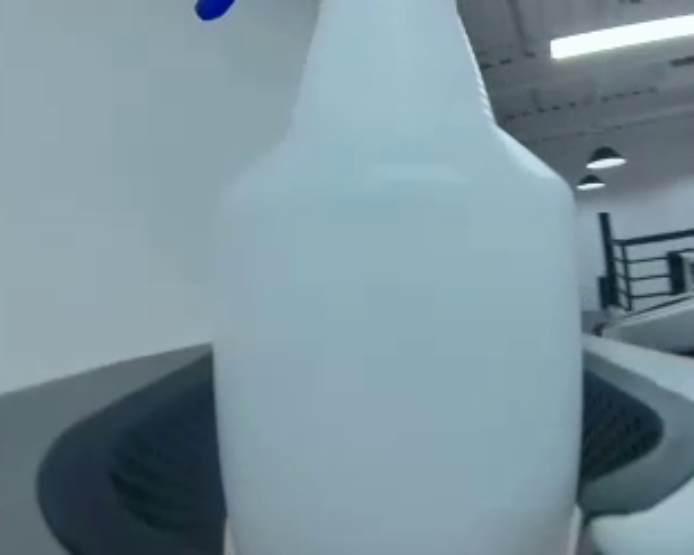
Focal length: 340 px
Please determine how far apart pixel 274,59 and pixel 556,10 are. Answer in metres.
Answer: 3.33 metres
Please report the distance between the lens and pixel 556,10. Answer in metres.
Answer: 2.37 metres
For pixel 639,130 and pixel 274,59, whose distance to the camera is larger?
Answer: pixel 639,130
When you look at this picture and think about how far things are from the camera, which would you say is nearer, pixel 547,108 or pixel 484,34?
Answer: pixel 484,34
